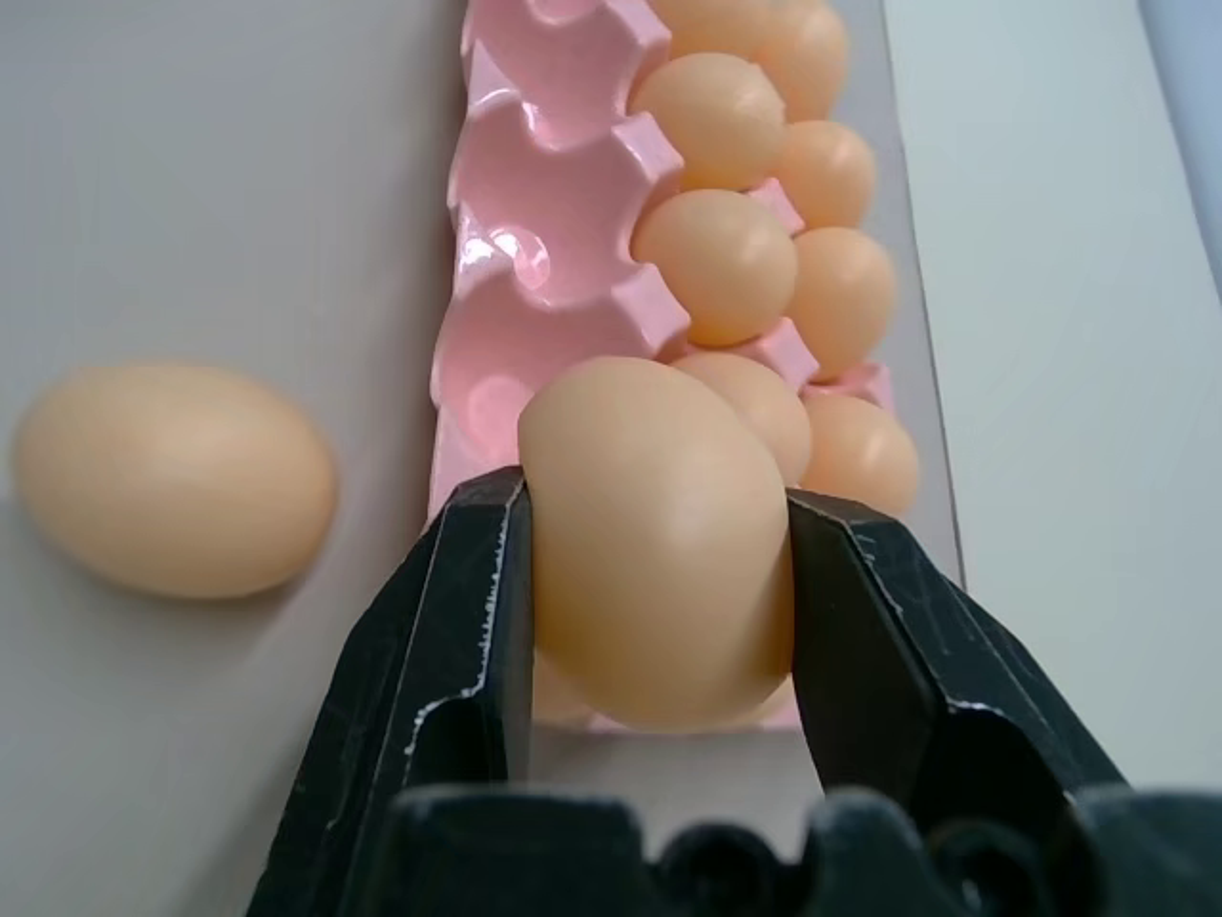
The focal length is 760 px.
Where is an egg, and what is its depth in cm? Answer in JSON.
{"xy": [172, 476], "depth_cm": 11.5}
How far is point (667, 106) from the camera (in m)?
0.195
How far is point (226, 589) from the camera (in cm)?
12.3
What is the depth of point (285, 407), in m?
0.129
